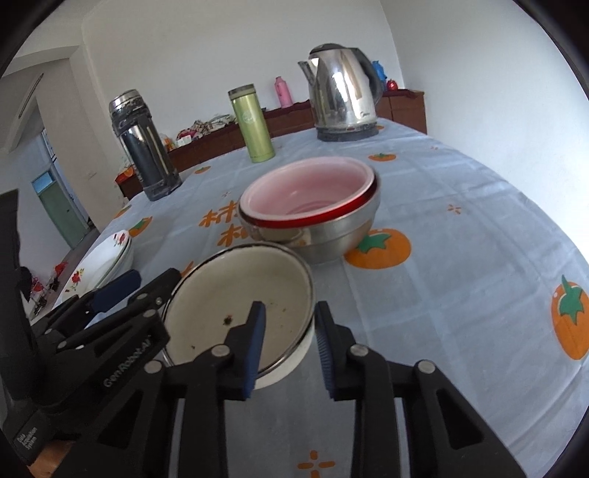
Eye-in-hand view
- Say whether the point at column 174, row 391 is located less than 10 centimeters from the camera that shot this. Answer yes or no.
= Yes.
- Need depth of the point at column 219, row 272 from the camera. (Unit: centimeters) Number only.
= 16.9
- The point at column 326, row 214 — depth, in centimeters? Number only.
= 14.1
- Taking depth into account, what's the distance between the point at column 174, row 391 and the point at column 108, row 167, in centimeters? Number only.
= 362.9
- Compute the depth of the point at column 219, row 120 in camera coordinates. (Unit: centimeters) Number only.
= 200.3
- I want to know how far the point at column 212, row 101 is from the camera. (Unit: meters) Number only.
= 1.992
